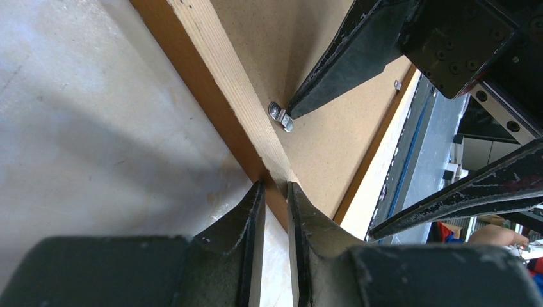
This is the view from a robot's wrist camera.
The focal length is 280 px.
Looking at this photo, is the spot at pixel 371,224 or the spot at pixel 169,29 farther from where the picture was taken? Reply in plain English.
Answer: Of the spot at pixel 371,224 and the spot at pixel 169,29, the one with the larger depth is the spot at pixel 371,224.
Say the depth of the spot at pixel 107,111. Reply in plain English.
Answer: The camera is separated from the spot at pixel 107,111 by 9.1 cm.
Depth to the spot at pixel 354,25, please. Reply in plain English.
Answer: The camera is separated from the spot at pixel 354,25 by 12.2 cm.
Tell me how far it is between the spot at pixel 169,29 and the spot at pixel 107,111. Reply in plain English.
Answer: The distance separating the spot at pixel 169,29 and the spot at pixel 107,111 is roughly 3.4 cm.
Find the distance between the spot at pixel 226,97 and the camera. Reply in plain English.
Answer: Measured from the camera, the spot at pixel 226,97 is 10.6 cm away.
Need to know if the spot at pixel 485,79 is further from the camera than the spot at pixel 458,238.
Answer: No.
